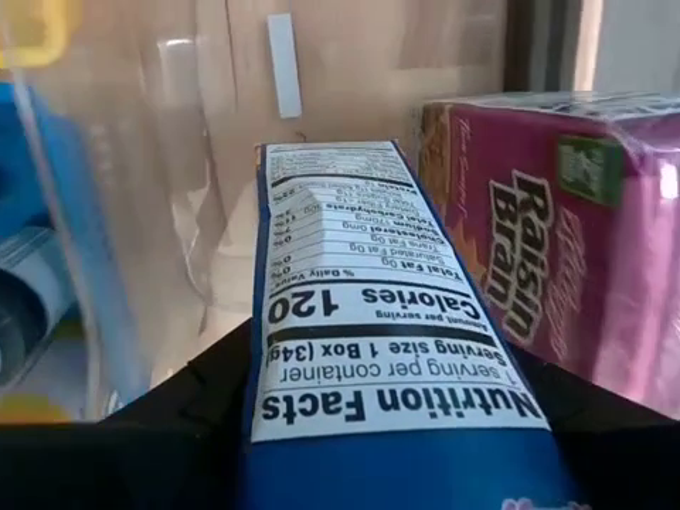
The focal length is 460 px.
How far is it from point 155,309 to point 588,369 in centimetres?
17.8

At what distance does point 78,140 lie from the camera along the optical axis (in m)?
0.15

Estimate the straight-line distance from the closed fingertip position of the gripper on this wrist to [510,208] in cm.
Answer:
4.8

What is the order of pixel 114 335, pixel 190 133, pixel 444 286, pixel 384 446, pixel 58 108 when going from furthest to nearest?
pixel 190 133
pixel 114 335
pixel 58 108
pixel 444 286
pixel 384 446

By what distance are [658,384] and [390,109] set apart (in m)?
0.15

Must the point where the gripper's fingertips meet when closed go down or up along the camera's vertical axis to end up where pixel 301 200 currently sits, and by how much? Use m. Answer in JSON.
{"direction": "up", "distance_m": 0.031}

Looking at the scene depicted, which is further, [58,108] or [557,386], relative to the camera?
[58,108]

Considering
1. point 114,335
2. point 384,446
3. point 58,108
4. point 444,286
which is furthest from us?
point 114,335

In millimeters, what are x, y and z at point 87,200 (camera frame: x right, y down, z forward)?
(-84, -18, 149)

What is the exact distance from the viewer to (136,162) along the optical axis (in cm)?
19.0

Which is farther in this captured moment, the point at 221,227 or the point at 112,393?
the point at 221,227

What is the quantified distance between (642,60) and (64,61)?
23.6 cm

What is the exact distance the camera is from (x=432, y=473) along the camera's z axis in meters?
0.05

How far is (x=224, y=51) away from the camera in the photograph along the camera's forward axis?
18.3 cm

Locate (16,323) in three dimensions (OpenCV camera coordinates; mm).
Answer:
(-91, 19, 125)

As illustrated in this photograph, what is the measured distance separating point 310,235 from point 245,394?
0.04 metres

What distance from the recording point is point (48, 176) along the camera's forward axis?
5.35 inches

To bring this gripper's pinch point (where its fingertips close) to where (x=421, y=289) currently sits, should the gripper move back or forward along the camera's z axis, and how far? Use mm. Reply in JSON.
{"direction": "back", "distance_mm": 34}

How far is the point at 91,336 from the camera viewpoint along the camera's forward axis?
6.27 inches

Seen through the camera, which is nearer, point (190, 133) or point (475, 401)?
point (475, 401)

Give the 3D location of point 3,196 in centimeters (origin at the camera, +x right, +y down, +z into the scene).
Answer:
(-13.8, -2.4, 18.2)

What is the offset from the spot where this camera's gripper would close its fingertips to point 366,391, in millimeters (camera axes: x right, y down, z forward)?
(-2, -2, -52)

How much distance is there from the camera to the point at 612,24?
20.6cm

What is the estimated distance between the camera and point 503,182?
0.12 m

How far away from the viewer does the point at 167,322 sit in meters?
0.22

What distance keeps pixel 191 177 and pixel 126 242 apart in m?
0.04

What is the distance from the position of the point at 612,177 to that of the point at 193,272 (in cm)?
17.7
